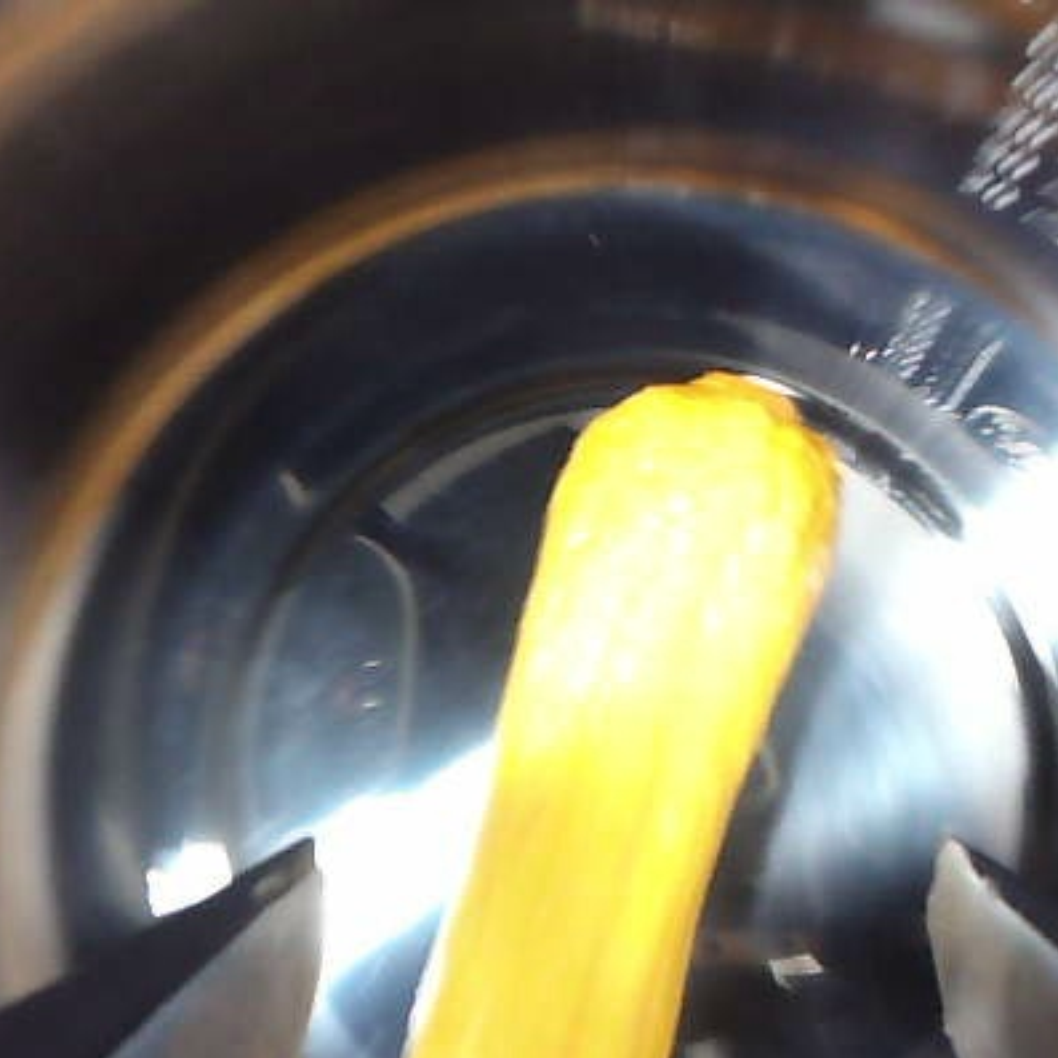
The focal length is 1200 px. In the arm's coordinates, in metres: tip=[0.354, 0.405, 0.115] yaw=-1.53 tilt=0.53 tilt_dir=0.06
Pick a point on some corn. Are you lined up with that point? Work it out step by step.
Corn: at (691, 521)
Where the gripper would land: (630, 866)
Error right in the picture: about 0.007 m
Error up in the picture: about 0.042 m
Picture right, in the arm's axes = (cos(yaw), sin(yaw)) = (cos(-1.53), sin(-1.53)) = (0.041, -0.999)
Picture up, in the arm's axes = (-sin(yaw), cos(yaw)) = (0.999, 0.041)
Move = error right * picture right + error up * picture up = 0.007 * (0.041, -0.999) + 0.042 * (0.999, 0.041) = (0.042, -0.005) m
Target = tip + move = (0.354, 0.405) + (0.042, -0.005) = (0.396, 0.400) m
Distance to move = sqrt(0.042^2 + (-0.005)^2) = 0.042 m
Lined up (within 0.02 m)? 0.042 >= 0.02, so no
